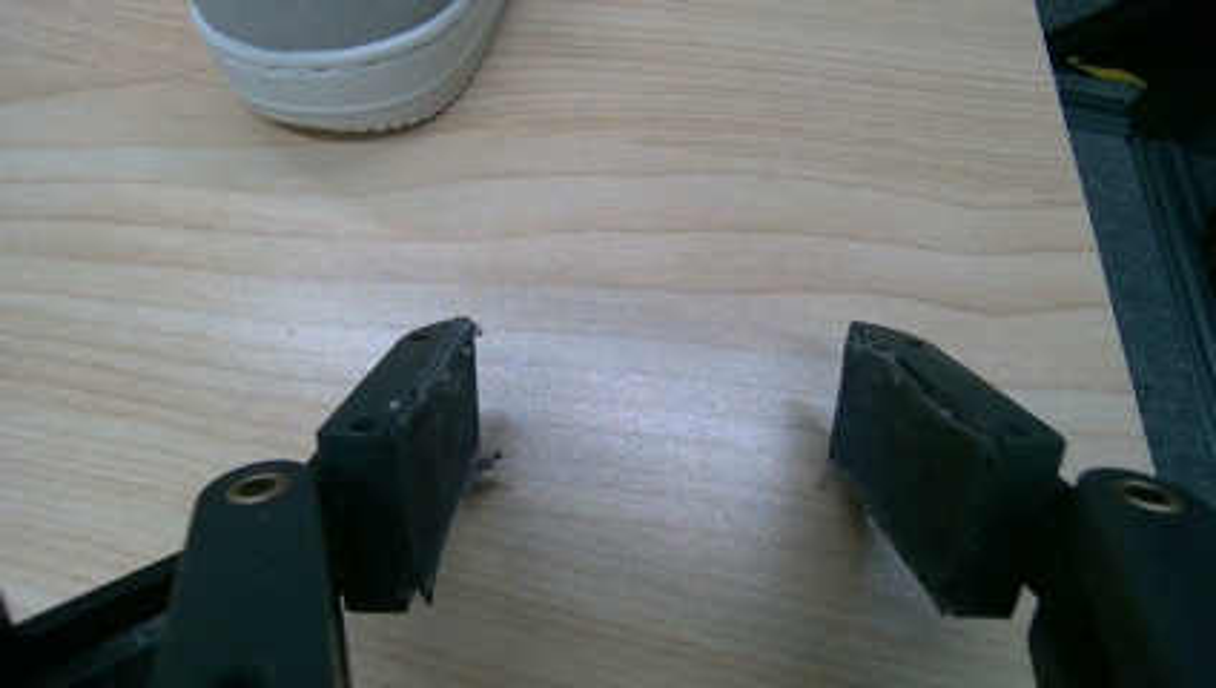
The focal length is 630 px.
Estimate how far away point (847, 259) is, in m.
0.126
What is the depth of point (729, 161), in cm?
13.9
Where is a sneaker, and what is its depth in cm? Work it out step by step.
Location: (339, 64)
Edges: (219, 65), (477, 65)
Size in the image = 477 − 219 = 258 px
Physical size ≈ 5.2 cm
Depth = focal length × physical size / size in the image = 630 × 5.2 / 258 = 12.7 cm
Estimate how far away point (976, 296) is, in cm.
12.2
